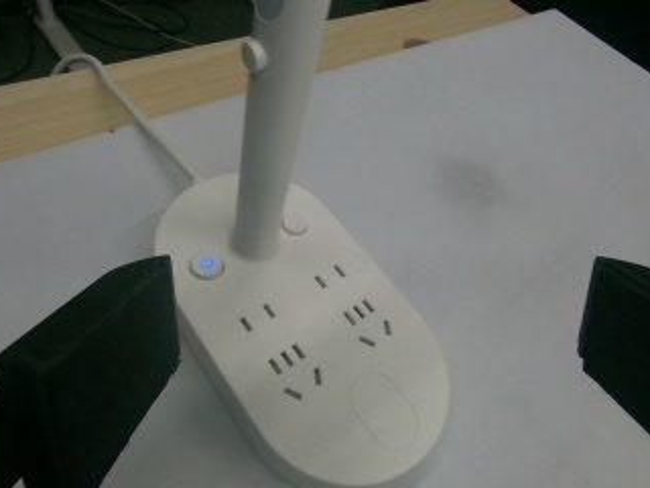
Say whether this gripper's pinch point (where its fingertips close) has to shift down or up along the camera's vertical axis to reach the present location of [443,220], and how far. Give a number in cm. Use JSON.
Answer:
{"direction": "up", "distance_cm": 2.3}

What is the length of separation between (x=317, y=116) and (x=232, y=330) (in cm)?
20.6

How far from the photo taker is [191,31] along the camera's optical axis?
1.630m

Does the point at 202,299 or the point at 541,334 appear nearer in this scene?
the point at 202,299

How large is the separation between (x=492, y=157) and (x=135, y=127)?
27.8 cm

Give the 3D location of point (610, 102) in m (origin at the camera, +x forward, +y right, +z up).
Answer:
(0.470, 0.313, 0.155)

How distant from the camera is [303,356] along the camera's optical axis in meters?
0.200

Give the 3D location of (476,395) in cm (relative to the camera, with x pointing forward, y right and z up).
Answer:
(23.8, 8.3, -8.3)

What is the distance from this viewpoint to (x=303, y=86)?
0.481 ft

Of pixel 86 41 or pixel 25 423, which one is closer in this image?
pixel 25 423

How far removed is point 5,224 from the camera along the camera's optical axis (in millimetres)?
239

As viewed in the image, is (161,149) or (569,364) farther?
(161,149)

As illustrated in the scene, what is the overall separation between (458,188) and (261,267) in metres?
0.183

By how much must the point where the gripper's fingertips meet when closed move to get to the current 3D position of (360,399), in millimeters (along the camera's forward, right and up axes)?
(82, 2, -62)

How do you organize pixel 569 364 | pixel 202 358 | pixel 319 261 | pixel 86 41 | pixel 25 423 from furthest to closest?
pixel 86 41
pixel 569 364
pixel 319 261
pixel 202 358
pixel 25 423

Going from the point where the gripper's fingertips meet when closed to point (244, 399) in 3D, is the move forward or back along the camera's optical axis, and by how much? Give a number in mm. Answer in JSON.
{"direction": "forward", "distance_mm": 72}

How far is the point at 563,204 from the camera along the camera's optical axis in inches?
13.83

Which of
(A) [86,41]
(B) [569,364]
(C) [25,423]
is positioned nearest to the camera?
(C) [25,423]

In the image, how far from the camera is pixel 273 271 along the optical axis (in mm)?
222

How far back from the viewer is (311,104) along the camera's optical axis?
35.5cm

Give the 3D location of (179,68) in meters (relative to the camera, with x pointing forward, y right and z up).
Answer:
(0.382, -0.125, 0.152)

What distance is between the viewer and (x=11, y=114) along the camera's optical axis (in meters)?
0.312

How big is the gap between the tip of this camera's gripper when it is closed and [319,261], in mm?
121

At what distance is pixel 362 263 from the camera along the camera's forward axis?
0.237m

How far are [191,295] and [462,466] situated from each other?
0.511 feet

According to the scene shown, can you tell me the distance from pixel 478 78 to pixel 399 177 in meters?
0.189

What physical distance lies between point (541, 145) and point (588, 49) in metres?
0.249
